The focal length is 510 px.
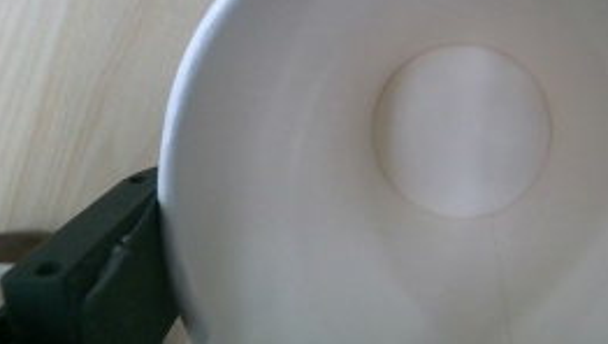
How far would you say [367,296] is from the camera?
0.339 feet

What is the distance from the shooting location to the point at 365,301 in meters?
0.102

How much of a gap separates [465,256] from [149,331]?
0.262 ft

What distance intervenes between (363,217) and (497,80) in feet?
0.196

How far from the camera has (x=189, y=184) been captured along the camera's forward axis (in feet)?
0.268

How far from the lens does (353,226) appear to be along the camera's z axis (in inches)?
4.80

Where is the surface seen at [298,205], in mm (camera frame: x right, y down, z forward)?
(-1, 7, 106)

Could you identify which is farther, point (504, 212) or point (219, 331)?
point (504, 212)

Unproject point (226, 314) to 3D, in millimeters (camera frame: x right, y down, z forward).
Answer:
(-12, 23, 85)

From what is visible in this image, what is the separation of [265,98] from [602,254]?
6.9 cm

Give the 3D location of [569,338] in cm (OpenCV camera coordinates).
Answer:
(4.7, 2.9, 8.4)

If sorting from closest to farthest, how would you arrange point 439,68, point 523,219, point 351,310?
1. point 351,310
2. point 523,219
3. point 439,68

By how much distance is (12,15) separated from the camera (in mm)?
219

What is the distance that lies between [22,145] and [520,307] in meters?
0.198

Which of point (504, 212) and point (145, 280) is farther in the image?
point (504, 212)

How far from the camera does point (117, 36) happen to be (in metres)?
0.209

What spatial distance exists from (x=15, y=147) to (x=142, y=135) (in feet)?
0.173

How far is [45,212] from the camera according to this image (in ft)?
0.696

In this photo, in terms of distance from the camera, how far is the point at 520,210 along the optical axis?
13.2 centimetres

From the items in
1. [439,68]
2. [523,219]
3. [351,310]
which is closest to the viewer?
[351,310]

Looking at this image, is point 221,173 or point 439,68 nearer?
point 221,173

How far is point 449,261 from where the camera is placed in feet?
0.408

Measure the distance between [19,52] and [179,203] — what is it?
17.5 cm
